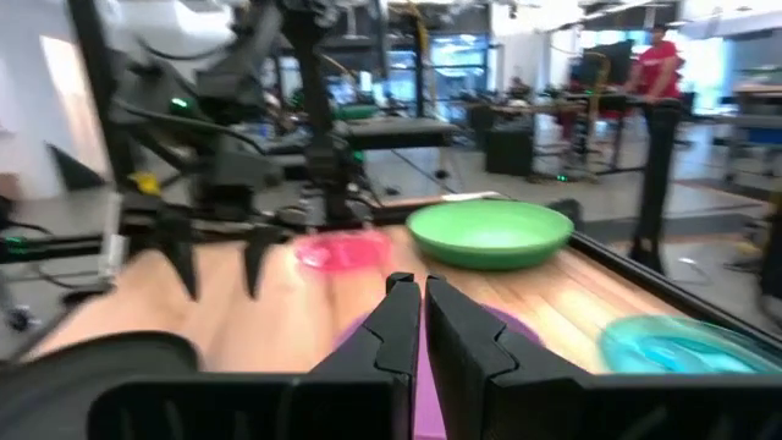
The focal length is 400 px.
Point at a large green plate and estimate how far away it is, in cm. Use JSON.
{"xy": [479, 234], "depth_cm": 69.4}
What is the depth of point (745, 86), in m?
4.082
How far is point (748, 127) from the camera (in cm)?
412.2
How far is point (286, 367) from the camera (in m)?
0.385
